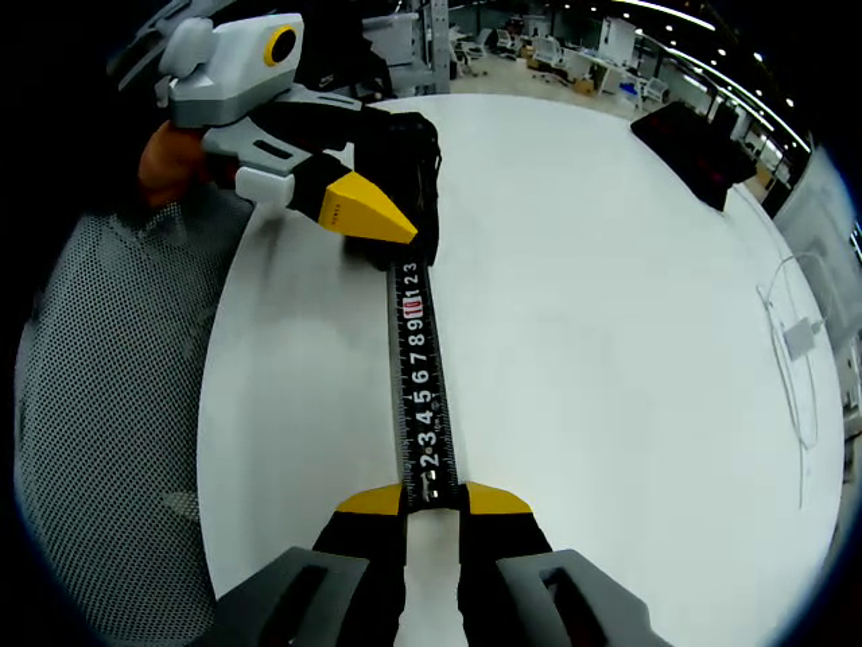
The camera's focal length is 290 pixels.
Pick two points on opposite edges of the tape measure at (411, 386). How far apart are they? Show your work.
Actual size ≈ 2.3 cm
Edge pixels: (394, 389), (443, 382)
Size in the image = sqrt((443 - 394)^2 + (389 - 382)^2) = 49 px
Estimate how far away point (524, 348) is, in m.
0.15
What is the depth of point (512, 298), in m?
0.16
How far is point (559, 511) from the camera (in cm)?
11.5
